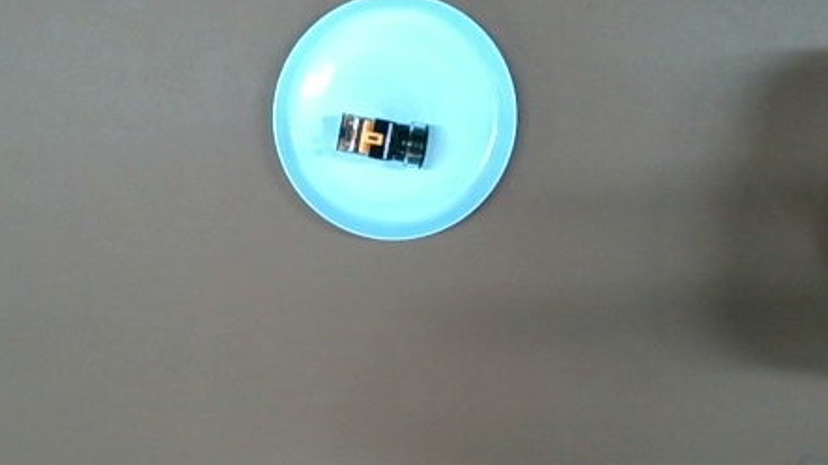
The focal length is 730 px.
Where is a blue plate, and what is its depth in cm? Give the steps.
Pixel: (400, 58)
Opposite edges: (273, 116), (516, 116)
Apparent size = 516 - 273 = 243 px
Physical size ≈ 18.6 cm
Distance from the camera = focal length · physical size / apparent size = 730 · 18.6 / 243 = 55.9 cm
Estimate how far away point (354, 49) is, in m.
0.55
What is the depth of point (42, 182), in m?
0.59
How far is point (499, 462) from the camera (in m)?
0.62
